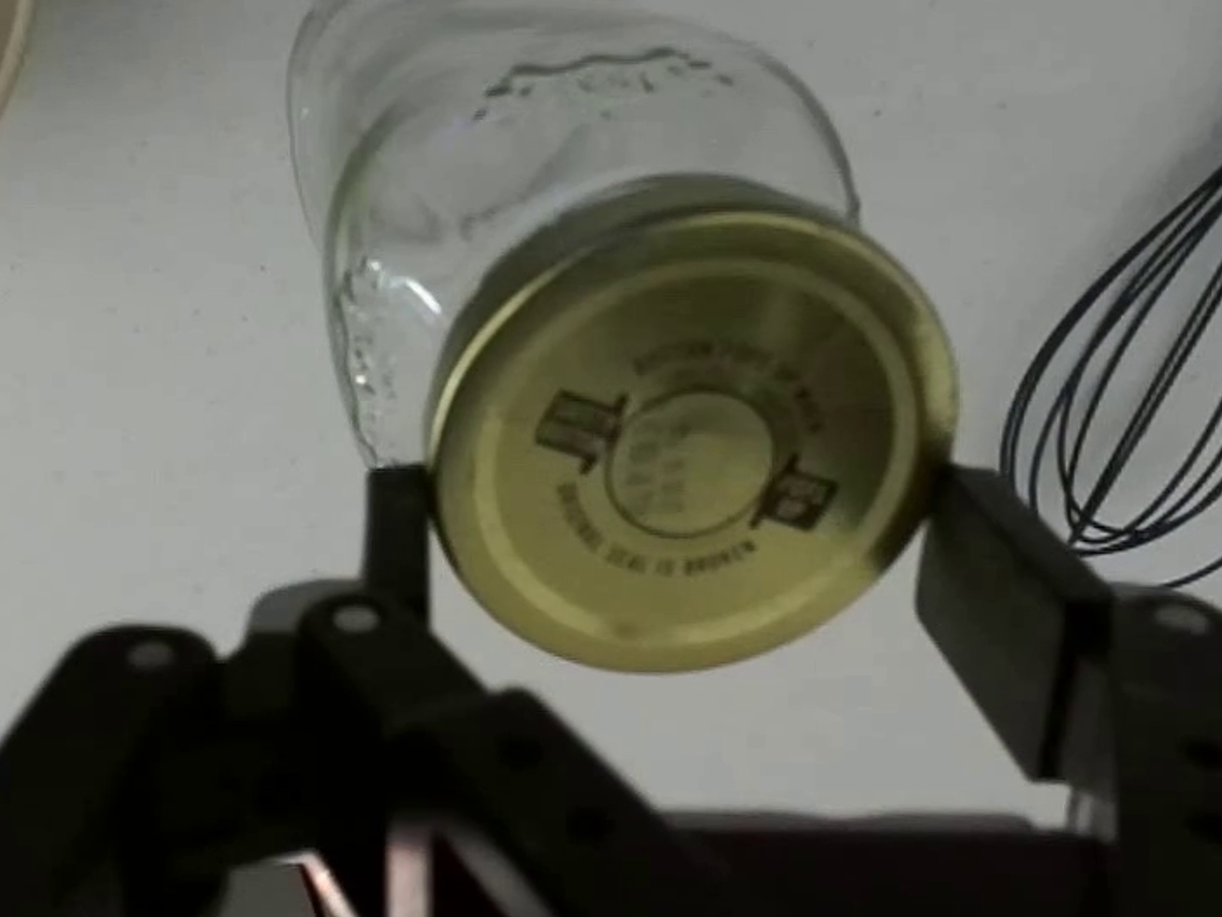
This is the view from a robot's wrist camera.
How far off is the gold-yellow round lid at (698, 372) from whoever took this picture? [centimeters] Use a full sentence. Relative to the camera, the gold-yellow round lid at (698, 372) sits at a depth of 15.6 cm.
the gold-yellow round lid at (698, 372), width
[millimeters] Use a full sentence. Side to side, the width of the gold-yellow round lid at (698, 372) is about 66 mm.
